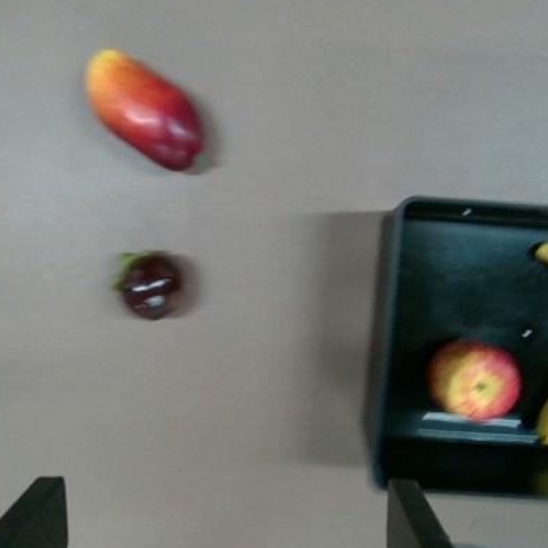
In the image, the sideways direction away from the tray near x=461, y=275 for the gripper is left.
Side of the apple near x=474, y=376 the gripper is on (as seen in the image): left
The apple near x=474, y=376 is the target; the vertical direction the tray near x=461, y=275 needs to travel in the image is down.
